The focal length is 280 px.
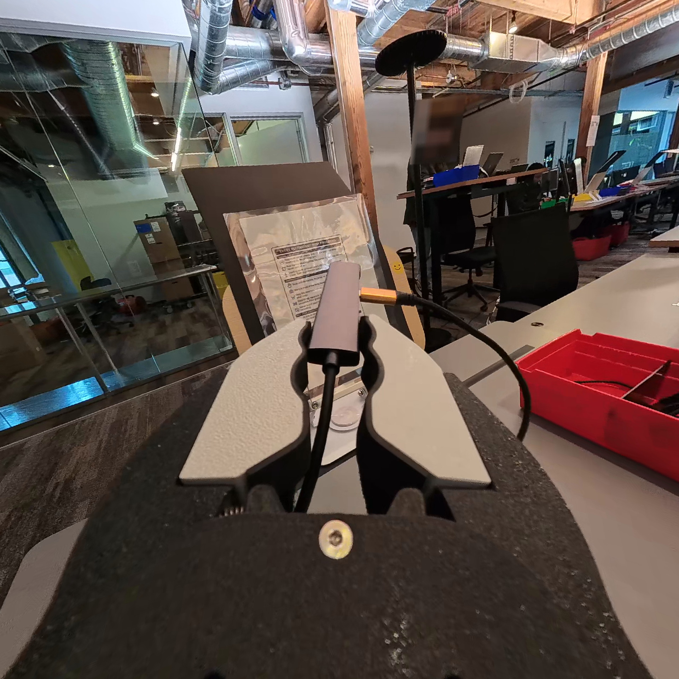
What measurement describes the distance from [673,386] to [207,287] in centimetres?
373.6

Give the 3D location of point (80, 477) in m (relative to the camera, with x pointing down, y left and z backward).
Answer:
(0.799, 1.504, -1.652)

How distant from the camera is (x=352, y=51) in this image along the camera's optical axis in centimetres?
253.9

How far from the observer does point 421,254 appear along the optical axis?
2128 mm

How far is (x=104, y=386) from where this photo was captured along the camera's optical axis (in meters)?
2.502

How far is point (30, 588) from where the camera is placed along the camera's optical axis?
0.393 metres

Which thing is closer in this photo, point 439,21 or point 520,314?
point 520,314

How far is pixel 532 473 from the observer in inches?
2.54

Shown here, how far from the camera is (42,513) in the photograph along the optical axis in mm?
1451

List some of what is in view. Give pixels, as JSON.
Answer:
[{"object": "glass wall", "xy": [110, 227]}]

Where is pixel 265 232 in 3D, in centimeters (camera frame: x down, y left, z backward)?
(-16.5, 11.4, -43.9)

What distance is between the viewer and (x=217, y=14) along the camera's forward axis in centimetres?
203.8

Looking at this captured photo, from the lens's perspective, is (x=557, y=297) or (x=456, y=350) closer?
(x=456, y=350)

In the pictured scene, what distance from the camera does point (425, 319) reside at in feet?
7.580

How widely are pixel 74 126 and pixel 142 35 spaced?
9.908 feet

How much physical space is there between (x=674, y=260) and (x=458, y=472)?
6.540 ft

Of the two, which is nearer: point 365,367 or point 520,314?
point 365,367

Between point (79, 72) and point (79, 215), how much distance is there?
297.1 cm
